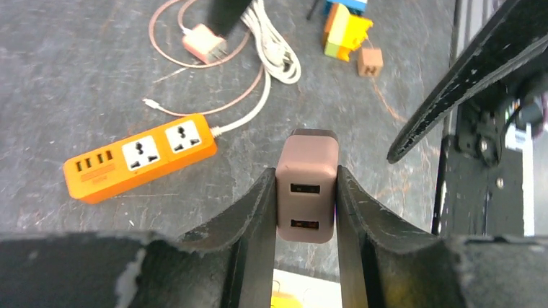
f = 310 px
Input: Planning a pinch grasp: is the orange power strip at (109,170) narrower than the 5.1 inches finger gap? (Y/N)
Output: Y
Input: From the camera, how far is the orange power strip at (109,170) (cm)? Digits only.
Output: 34.3
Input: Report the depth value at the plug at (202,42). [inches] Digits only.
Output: 17.1
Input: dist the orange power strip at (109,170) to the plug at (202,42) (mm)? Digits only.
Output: 205
